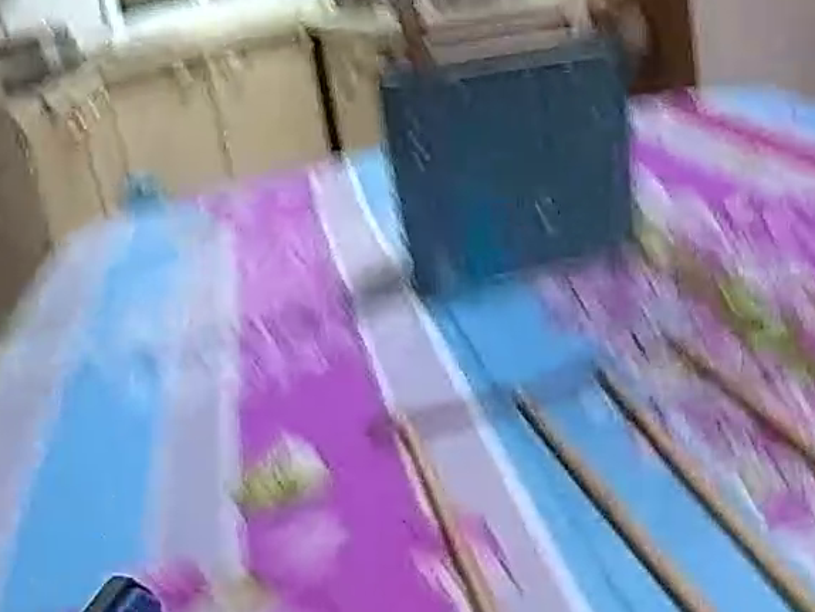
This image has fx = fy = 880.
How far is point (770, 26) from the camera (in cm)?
178.4
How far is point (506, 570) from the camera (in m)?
0.305
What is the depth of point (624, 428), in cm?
37.6
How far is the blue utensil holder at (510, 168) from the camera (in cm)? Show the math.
Physical size ≈ 14.2 cm
Edge pixels: (392, 173), (628, 115)
Size in the image = √((628 - 392)² + (173 - 115)²) = 243 px
Distance = focal length × physical size / size in the image = 880 × 14.2 / 243 = 51.4 cm
